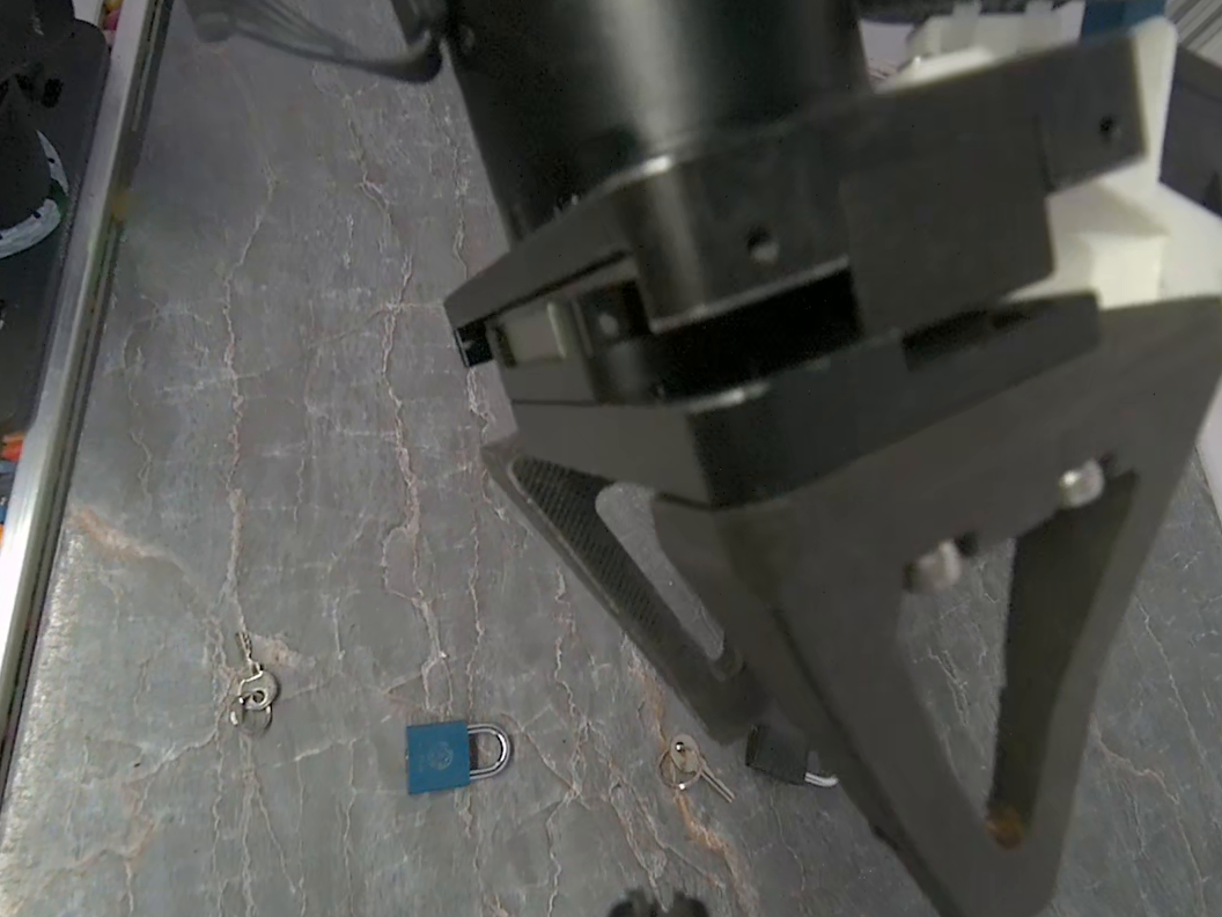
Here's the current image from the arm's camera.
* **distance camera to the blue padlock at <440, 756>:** 31.6 cm.
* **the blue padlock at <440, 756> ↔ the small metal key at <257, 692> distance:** 7.6 cm.
